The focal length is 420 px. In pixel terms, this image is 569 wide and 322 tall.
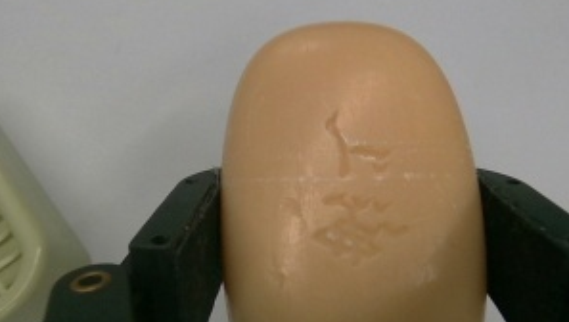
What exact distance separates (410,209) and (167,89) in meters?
0.162

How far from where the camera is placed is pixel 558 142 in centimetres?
19.1

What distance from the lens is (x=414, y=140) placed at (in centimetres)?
8.0

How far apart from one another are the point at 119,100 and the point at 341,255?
0.167m

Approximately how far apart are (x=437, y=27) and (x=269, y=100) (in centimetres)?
17.3

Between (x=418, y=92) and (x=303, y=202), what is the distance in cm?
3.3

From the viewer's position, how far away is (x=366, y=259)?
7.3cm

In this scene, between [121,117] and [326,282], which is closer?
[326,282]

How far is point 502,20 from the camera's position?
0.225 metres

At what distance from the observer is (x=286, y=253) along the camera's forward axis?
7.5 cm

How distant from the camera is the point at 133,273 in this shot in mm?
68

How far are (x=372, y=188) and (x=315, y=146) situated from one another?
0.53 inches

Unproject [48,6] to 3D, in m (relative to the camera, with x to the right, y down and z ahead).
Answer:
(-0.129, -0.084, 0.235)

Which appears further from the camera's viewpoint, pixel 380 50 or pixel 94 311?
pixel 380 50

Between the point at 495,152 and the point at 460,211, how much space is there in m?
0.129

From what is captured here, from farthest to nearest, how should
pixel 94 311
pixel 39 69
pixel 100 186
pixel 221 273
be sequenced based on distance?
pixel 39 69, pixel 100 186, pixel 221 273, pixel 94 311

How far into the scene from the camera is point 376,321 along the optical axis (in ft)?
0.231

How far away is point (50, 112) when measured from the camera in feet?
0.671

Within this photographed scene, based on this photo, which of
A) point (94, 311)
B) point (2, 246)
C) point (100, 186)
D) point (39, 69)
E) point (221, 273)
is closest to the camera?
point (94, 311)

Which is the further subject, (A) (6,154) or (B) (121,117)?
(B) (121,117)

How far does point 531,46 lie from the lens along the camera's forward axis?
0.217 meters

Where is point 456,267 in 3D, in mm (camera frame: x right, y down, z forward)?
(32, 20, 75)

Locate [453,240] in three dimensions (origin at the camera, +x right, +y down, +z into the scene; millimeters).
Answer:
(32, 15, 76)
